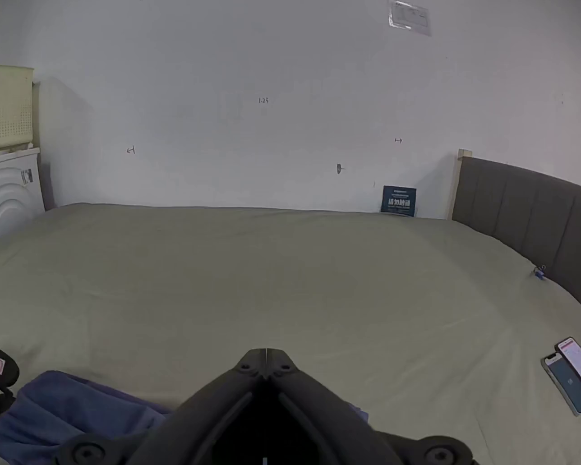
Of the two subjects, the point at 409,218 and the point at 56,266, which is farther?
the point at 409,218

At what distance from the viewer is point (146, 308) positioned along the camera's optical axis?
15.47 inches

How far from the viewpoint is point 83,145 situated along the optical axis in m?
1.00

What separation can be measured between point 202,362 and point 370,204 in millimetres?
1046

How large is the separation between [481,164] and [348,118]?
0.62m

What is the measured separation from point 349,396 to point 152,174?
119.2cm

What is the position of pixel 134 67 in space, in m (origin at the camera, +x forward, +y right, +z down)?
(0.894, -0.717, -0.792)

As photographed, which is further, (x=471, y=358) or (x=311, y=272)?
(x=311, y=272)

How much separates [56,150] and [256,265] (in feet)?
4.64

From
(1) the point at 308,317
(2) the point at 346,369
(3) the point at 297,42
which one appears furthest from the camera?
(3) the point at 297,42

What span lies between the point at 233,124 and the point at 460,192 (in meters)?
1.07

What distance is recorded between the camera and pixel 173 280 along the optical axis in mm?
490

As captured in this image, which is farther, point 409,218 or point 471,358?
point 409,218

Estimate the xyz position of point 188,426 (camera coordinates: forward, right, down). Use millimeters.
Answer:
(52, -26, 53)

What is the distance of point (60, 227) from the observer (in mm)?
733

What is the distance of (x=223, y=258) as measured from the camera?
1.990 ft

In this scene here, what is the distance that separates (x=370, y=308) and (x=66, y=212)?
4.374ft

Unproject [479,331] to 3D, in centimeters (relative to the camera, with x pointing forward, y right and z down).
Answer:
(37.4, 35.7, 17.9)

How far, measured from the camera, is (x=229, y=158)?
3.538 feet

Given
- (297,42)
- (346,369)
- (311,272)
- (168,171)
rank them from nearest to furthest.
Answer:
(346,369) → (311,272) → (297,42) → (168,171)

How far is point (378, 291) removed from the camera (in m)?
0.51

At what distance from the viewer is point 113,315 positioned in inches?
14.07

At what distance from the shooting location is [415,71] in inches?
37.73
